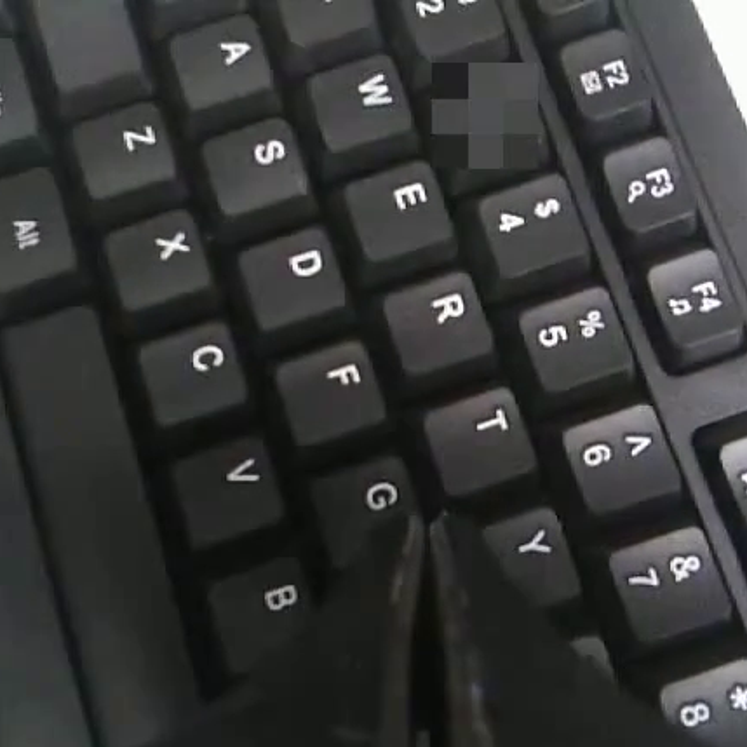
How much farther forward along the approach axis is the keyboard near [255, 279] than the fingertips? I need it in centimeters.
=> approx. 3.0 centimeters
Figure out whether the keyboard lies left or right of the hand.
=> left
